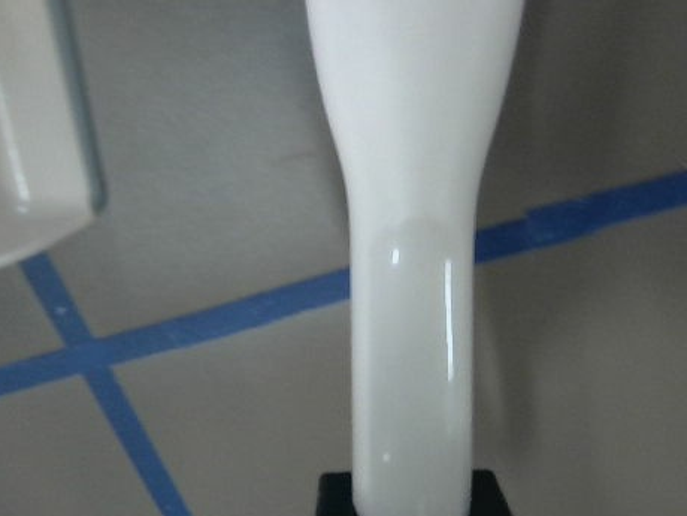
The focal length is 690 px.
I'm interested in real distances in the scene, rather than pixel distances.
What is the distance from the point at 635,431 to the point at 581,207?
0.078 m

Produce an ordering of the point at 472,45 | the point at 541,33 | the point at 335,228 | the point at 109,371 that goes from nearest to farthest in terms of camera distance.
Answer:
the point at 472,45 < the point at 541,33 < the point at 335,228 < the point at 109,371

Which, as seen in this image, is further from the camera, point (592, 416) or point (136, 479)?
point (136, 479)

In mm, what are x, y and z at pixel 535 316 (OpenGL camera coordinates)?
(55, -17, -198)

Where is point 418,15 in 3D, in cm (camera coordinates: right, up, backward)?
(1.3, 4.1, -11.8)

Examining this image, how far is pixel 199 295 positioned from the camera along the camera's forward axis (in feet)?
0.673

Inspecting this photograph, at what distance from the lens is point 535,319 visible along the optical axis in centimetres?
19.9

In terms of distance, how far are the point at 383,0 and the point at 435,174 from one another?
31 mm

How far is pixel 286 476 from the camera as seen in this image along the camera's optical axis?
0.755 feet

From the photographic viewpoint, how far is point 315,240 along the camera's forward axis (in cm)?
19.5

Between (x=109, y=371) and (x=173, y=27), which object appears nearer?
(x=173, y=27)

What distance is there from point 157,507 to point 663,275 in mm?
180

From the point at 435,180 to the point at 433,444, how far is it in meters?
0.050

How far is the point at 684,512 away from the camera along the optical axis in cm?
22.3

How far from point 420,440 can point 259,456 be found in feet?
0.360

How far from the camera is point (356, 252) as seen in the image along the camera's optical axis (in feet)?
0.437

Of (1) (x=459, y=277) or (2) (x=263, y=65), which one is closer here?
(1) (x=459, y=277)

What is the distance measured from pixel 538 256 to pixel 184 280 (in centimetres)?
10.2

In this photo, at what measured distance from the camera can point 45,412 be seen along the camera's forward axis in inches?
8.94

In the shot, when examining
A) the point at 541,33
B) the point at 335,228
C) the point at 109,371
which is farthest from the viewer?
the point at 109,371

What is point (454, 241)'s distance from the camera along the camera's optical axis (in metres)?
0.127

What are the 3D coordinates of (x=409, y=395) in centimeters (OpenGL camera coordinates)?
(1.3, -2.6, -13.1)

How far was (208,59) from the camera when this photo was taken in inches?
7.03
